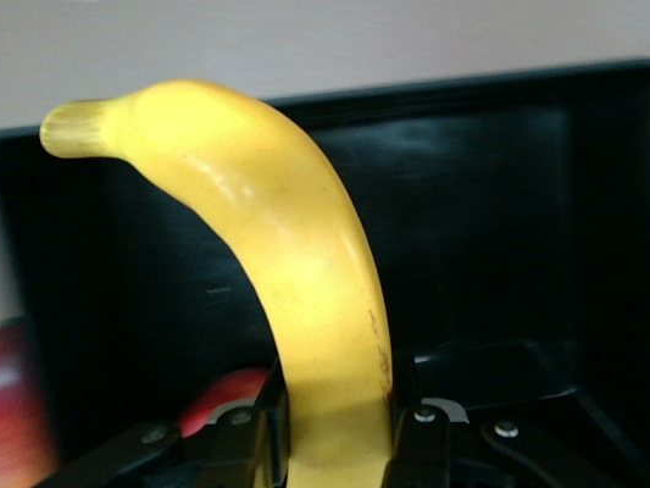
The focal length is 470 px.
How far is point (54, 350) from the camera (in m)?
0.246
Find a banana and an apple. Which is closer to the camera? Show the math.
Banana: at (218, 149), depth ≈ 11.5 cm
Apple: at (243, 383), depth ≈ 30.4 cm
Compare the depths: 11.5 < 30.4
Closer to the camera: banana
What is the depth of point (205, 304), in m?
0.316
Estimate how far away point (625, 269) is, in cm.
28.2
